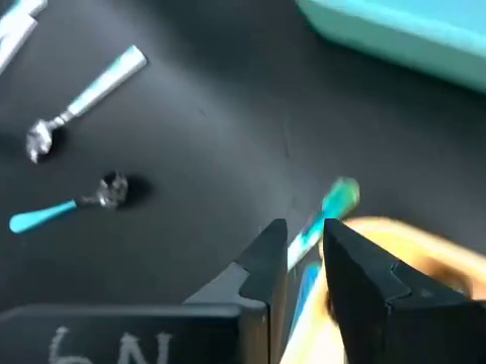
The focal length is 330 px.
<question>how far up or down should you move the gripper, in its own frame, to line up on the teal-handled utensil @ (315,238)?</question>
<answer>Down: 0.08 metres.</answer>
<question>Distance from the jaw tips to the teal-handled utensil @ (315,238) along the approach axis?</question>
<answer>0.13 metres.</answer>
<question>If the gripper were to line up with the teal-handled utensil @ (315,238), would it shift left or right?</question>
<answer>Right.</answer>
